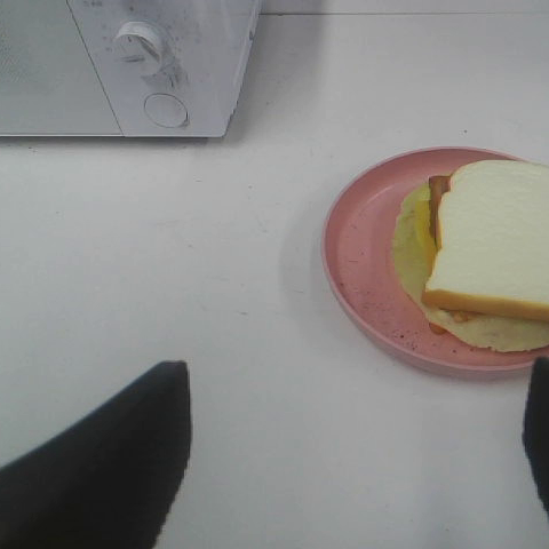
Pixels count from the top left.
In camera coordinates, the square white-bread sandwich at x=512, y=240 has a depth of 391 millimeters.
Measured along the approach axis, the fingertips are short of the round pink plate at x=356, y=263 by 309 millimeters.
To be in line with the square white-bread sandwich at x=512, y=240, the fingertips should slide 112 millimeters to the right.
